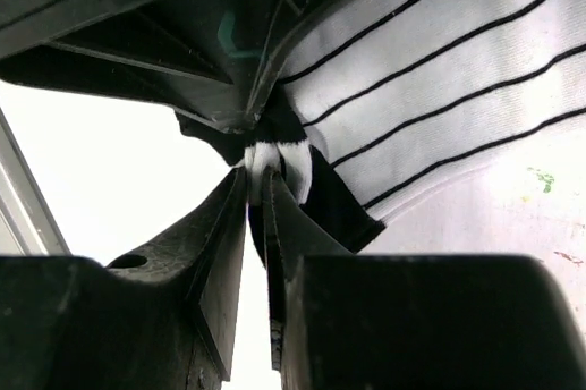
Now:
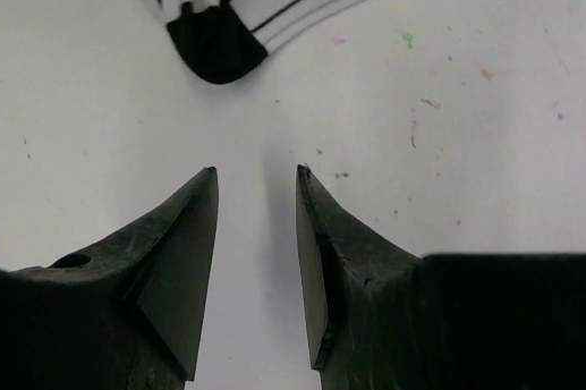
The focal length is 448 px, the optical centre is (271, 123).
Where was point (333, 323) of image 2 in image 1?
on the gripper
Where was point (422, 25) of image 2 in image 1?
[572, 168]
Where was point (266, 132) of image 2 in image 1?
hidden
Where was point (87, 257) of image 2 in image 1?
on the gripper
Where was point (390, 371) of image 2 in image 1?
on the gripper
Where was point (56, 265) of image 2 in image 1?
on the gripper
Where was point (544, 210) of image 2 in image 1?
out of view
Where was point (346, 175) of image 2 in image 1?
hidden
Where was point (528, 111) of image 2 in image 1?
out of view
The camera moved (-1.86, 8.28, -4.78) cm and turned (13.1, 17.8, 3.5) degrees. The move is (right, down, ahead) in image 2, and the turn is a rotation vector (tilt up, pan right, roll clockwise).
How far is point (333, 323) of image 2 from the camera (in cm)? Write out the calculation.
Same point in image 1: it moves with the camera, so can't triangulate
Depth by eye ≈ 6.4 cm
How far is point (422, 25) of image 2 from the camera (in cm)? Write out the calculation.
Same point in image 1: (572, 168)
Lens distortion: small
Without the rotation = (572, 168) rotated by (-13.1, -17.8, -3.5) degrees = (413, 249)
Shift in y = 249 − 25 = 224 px
Pixels from centre = 249 − 123 = 126 px
Depth = (focal length × move down − pixels from centre × move ahead) ÷ shift = (448 × 8.28 − 126 × (-4.78)) ÷ 224 = (3709.44 − (-602.28)) ÷ 224 = 4311.72 ÷ 224 = 19.2 cm
